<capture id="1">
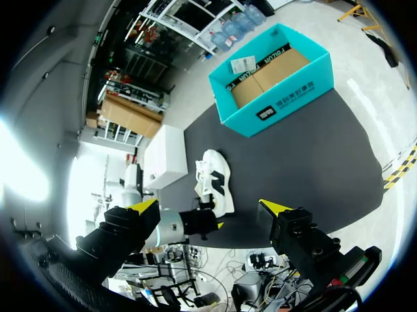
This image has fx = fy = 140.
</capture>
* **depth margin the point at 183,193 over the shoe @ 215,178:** 0.267 metres
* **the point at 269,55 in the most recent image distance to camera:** 0.445 metres
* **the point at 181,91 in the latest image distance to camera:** 3.043 metres
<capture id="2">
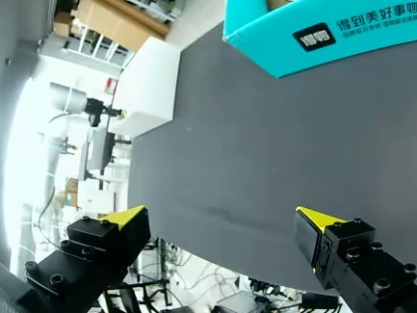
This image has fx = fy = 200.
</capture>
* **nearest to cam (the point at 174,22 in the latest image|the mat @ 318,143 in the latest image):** the mat @ 318,143 in the latest image
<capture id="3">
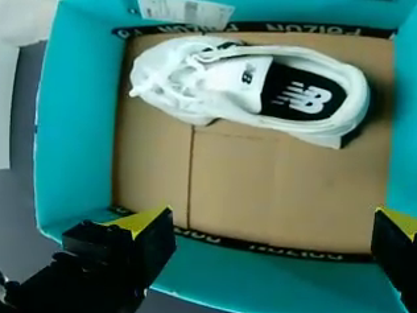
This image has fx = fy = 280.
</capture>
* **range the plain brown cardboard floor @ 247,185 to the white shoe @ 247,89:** 0.145 metres
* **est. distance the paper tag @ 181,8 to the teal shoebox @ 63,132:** 0.213 metres
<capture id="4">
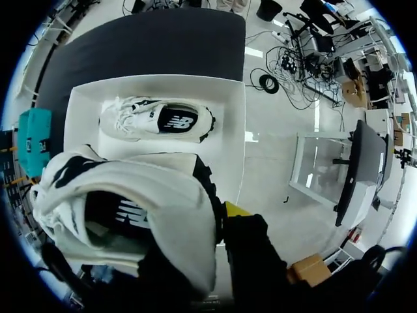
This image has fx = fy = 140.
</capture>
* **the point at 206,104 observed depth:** 0.325 metres
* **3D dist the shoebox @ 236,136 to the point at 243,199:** 1.107 metres
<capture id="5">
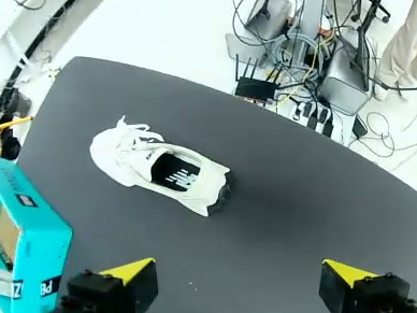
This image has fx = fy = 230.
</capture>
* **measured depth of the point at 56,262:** 0.392 metres
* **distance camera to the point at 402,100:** 1.090 metres
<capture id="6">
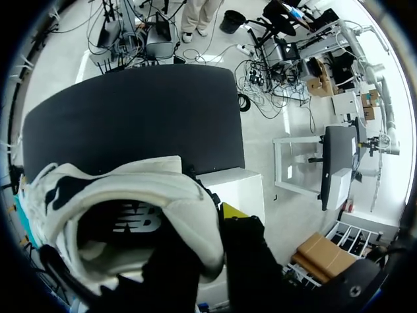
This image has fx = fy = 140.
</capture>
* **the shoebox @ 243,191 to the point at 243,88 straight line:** 1.292 metres
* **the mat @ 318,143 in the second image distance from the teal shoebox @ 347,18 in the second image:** 0.206 metres
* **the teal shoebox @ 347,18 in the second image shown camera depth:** 0.179 metres
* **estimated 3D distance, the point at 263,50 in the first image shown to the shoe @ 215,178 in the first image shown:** 0.566 metres
